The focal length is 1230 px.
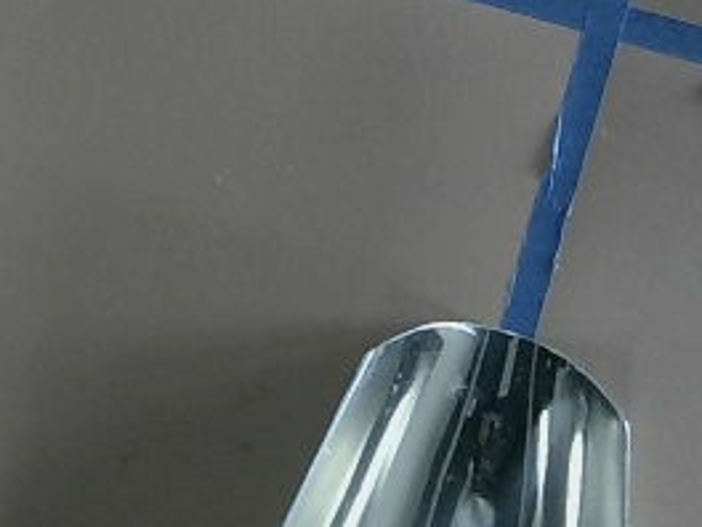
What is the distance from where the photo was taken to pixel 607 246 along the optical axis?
0.328 m

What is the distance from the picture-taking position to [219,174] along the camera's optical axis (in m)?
0.338

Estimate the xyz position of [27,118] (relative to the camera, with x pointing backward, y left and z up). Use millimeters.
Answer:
(-342, 88, 40)

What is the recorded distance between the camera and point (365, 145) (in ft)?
1.096

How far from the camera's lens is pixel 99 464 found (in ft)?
1.121

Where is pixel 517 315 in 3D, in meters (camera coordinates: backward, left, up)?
(-0.331, -0.045, -0.014)

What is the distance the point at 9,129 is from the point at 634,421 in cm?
18.7

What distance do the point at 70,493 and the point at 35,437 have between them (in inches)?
0.70

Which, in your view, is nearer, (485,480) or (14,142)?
(485,480)

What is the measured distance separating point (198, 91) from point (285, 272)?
0.180 feet

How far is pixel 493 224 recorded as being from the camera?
331 mm

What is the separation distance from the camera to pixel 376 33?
333 millimetres

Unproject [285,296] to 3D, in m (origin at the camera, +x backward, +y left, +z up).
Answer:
(-0.337, 0.017, -0.009)

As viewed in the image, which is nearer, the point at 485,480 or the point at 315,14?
the point at 485,480

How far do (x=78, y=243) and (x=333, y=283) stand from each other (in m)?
0.070

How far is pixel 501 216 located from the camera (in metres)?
0.331

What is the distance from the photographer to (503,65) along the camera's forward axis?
0.330m

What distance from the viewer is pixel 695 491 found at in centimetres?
32.7

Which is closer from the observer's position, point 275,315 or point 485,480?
point 485,480

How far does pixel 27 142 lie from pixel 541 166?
0.140 metres
